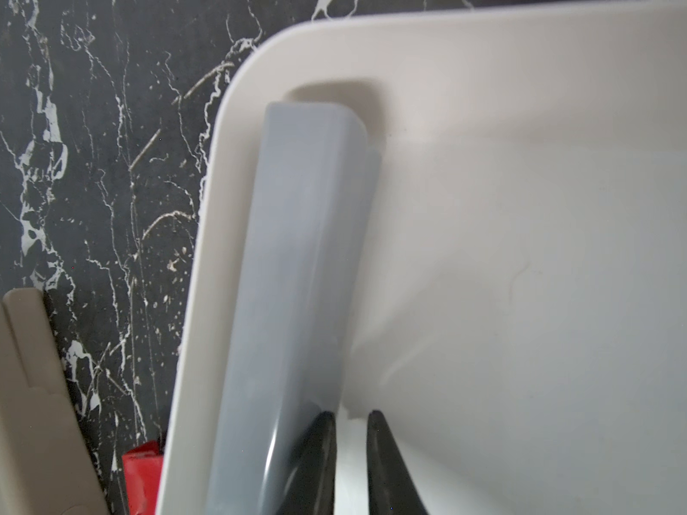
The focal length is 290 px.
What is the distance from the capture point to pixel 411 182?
9.8cm

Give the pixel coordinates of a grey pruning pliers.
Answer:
(292,268)

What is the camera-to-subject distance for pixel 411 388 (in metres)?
0.097

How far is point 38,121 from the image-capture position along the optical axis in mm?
193

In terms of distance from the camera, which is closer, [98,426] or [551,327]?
[551,327]

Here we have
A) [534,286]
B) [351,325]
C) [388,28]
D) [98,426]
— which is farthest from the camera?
[98,426]

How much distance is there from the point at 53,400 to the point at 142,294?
3.05 inches

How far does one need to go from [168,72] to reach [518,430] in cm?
20.6

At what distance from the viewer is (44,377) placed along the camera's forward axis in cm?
16.4

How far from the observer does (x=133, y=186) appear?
157mm

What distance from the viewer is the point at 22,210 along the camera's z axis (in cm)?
19.8

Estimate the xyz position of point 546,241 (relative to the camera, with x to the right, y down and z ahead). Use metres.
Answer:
(0.060, -0.004, 0.083)

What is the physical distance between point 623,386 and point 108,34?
27.4 cm

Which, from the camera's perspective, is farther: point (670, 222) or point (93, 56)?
point (93, 56)

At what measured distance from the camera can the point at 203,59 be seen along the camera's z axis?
141mm

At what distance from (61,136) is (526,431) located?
27.4cm

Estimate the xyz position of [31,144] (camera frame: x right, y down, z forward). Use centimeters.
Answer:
(-20.3, -6.8, 19.6)

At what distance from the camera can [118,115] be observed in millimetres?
164
